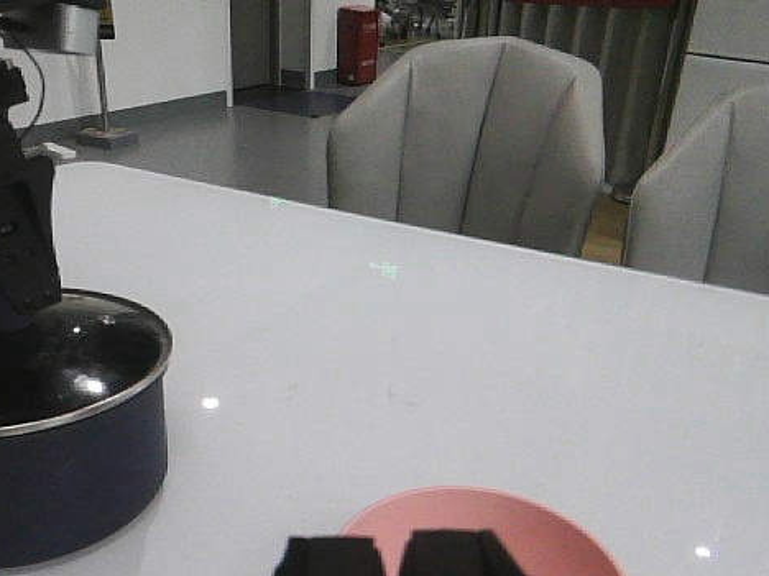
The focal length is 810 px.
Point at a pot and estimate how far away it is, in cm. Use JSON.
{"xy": [10, 450], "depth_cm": 38.4}
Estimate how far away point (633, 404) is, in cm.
62.1
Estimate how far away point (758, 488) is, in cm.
53.3
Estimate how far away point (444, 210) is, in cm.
144.6
